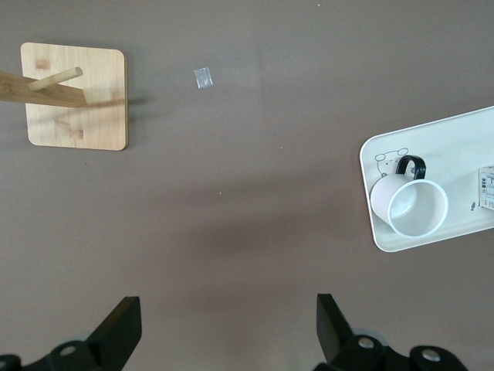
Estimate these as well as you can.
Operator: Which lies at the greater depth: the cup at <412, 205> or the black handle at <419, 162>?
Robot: cup
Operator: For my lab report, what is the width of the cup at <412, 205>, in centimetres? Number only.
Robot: 11.1
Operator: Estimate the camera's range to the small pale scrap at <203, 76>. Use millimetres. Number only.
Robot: 486
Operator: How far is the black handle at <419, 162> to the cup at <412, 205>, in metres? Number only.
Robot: 0.110
